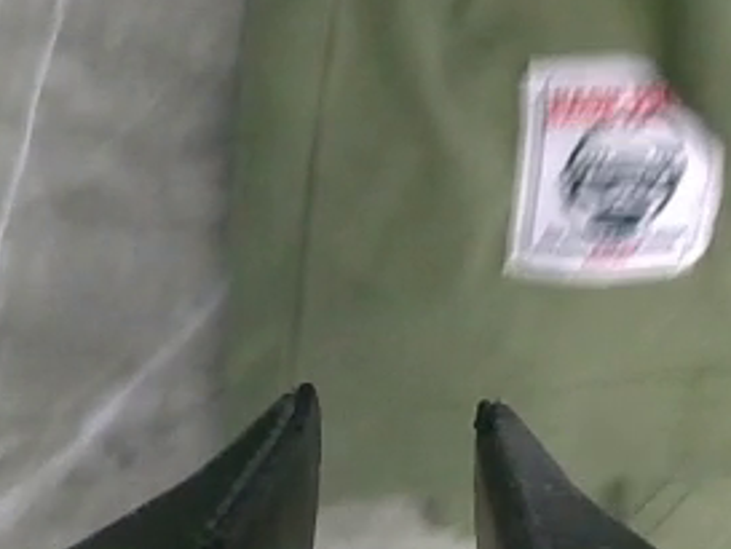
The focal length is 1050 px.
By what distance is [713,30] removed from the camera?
0.664ft

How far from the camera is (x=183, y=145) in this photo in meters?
0.181

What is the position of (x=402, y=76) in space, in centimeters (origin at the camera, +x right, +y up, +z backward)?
(0.7, 3.5, -18.8)

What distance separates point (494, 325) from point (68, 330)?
0.268 ft

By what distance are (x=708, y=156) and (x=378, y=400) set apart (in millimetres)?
82

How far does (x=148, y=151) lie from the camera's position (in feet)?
0.589

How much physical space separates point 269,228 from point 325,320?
2.3 cm

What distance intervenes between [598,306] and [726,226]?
0.106 ft

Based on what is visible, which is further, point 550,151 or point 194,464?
point 194,464

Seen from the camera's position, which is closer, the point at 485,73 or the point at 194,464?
the point at 485,73

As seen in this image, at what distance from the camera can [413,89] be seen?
18.9 centimetres

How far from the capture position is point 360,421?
0.719 ft

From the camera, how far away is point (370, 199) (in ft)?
0.642

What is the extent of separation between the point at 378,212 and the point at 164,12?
53 millimetres

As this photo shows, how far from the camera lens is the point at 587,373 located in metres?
0.223

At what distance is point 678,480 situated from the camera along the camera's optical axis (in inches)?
10.02

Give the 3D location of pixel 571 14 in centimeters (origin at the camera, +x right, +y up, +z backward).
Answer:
(3.8, 4.8, -19.4)

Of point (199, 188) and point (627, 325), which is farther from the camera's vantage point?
point (627, 325)

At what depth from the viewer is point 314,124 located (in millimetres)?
187

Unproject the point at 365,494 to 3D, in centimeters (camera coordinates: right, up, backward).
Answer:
(0.0, -4.8, -22.8)

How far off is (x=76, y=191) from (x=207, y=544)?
101mm
